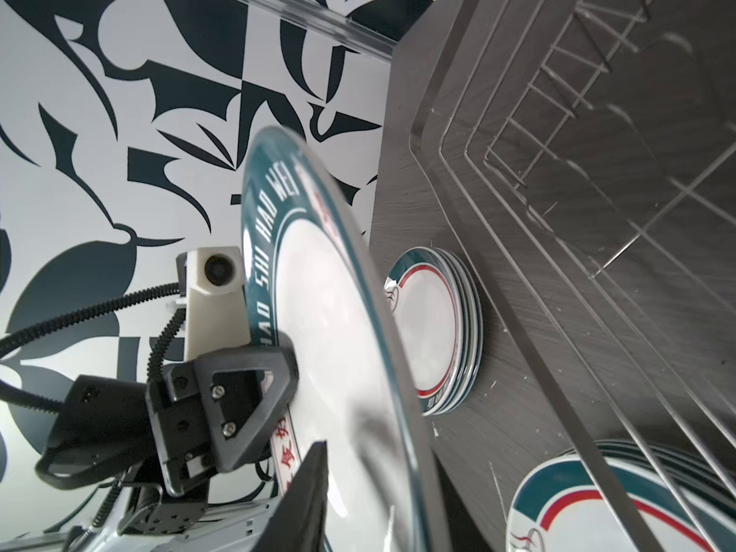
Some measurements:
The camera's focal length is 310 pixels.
Which is closer to where the photo was taken from, the spot at pixel (456, 65) or the spot at pixel (468, 315)?
the spot at pixel (468, 315)
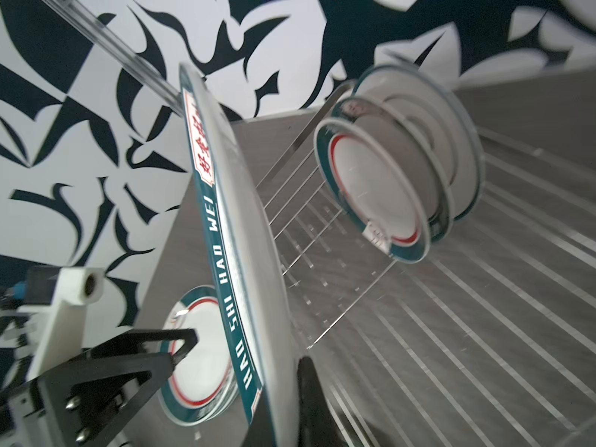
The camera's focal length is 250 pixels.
Which is closer to where the photo was taken from, the spot at pixel (541, 370) or the spot at pixel (306, 401)?
the spot at pixel (306, 401)
